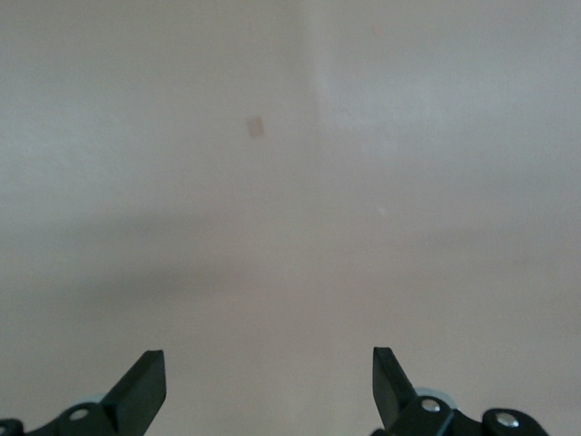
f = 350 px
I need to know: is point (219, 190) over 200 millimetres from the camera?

yes

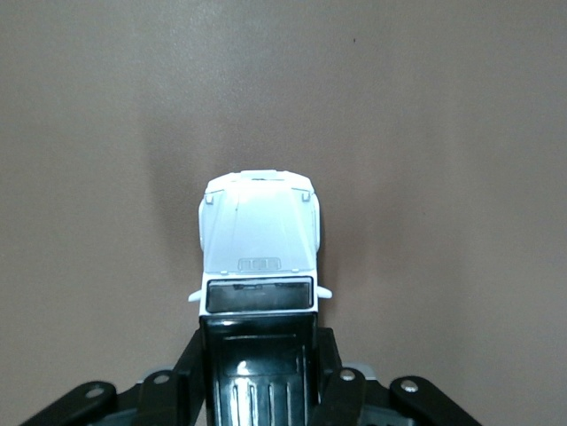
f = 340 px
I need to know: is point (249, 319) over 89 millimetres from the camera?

yes

